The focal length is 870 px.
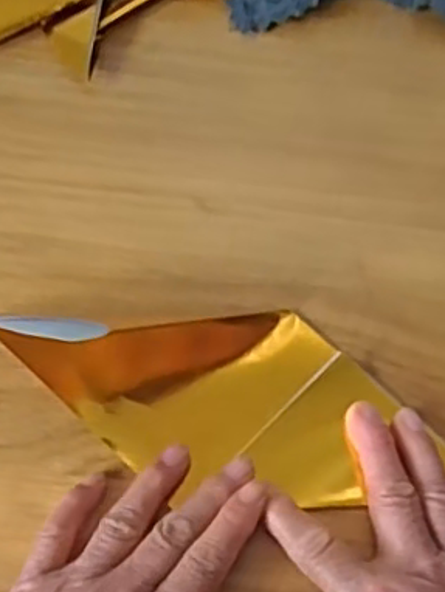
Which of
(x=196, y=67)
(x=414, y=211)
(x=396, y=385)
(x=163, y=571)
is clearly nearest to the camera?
(x=163, y=571)

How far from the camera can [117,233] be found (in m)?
0.450

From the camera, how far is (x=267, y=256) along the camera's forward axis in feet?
1.447

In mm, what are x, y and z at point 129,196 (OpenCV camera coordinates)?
(-48, -51, 459)

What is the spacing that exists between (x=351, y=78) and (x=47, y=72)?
168mm

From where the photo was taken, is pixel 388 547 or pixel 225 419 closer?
pixel 388 547

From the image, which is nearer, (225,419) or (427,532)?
(427,532)

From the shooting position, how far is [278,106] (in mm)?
483

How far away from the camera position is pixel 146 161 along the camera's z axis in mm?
469

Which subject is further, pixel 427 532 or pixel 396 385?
pixel 396 385

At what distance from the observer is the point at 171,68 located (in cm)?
49.6

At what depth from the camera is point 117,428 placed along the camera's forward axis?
40.9 cm

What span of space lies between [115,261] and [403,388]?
6.18 inches

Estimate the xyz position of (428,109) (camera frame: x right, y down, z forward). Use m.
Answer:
(0.113, -0.101, 0.477)

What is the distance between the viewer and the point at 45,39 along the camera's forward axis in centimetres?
50.2

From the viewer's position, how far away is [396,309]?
0.428 m

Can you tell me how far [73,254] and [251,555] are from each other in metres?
0.176

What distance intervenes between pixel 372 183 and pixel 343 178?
1.6cm

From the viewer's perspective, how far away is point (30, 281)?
44.0 cm

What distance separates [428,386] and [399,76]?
0.595 ft

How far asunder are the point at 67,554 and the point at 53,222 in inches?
6.76

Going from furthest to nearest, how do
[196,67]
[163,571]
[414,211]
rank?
[196,67] → [414,211] → [163,571]

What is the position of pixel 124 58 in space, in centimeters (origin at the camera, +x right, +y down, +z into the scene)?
(-5.4, -13.2, 49.8)
